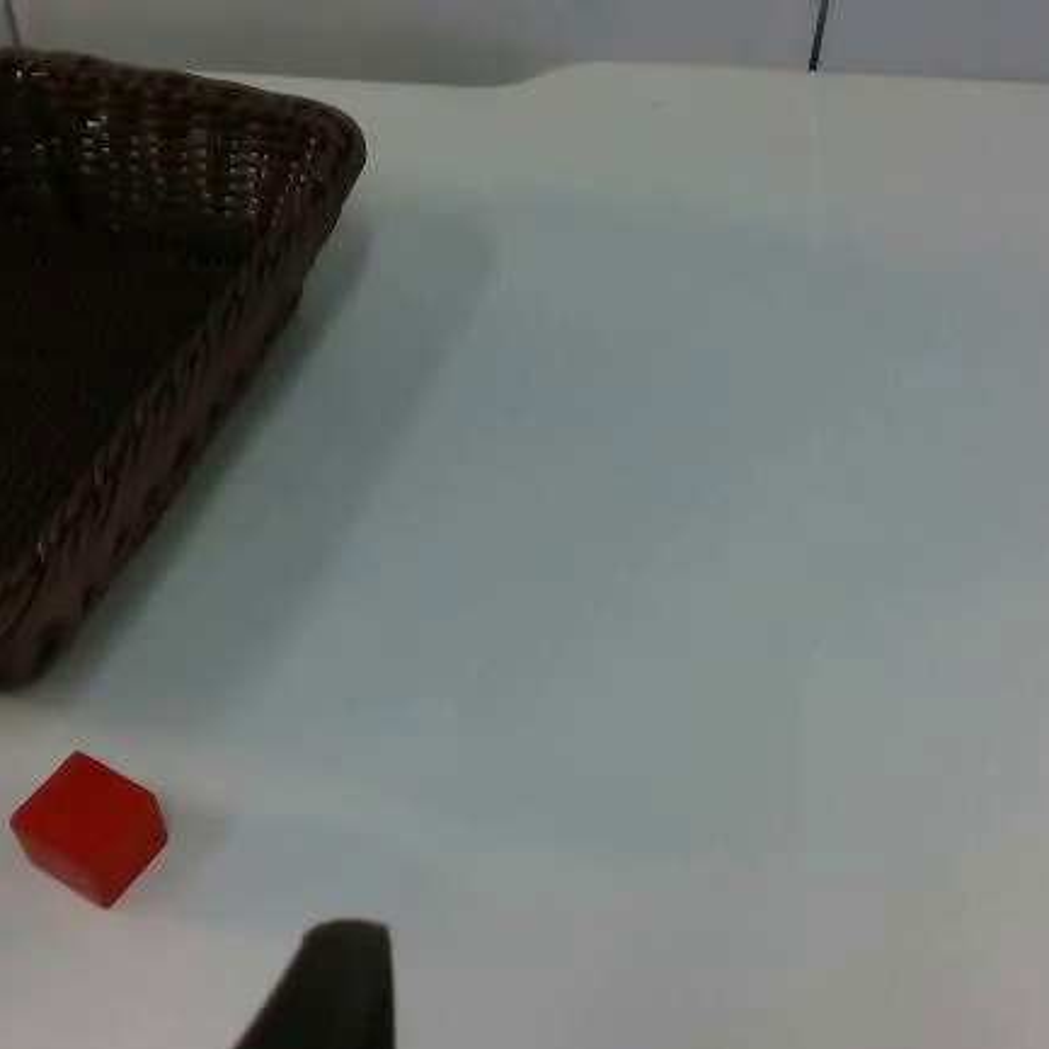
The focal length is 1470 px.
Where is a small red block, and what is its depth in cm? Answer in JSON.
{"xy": [88, 824], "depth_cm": 41.5}
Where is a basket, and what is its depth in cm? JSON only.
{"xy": [61, 248], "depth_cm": 62.4}
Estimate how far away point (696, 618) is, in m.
0.496
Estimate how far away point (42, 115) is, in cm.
60.8
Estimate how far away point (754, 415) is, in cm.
56.1
